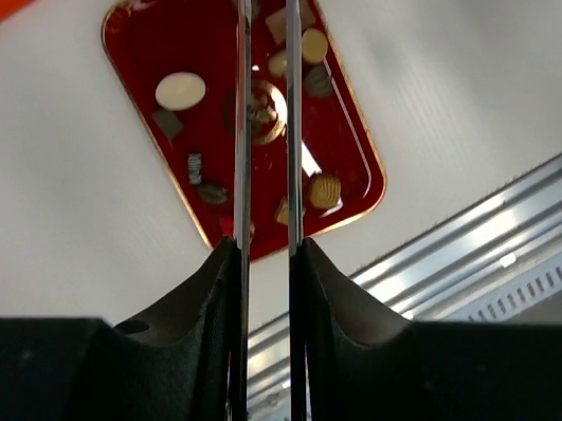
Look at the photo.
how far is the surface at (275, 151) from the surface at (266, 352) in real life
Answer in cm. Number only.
20.5
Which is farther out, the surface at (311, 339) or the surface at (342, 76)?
surface at (342, 76)
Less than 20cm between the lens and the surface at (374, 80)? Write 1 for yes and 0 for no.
0
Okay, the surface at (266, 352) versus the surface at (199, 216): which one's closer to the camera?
surface at (199, 216)
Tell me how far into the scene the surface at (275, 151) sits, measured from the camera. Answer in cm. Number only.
36.5
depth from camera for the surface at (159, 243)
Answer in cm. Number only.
38.5
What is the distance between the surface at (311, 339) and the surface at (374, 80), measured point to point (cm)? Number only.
29.7
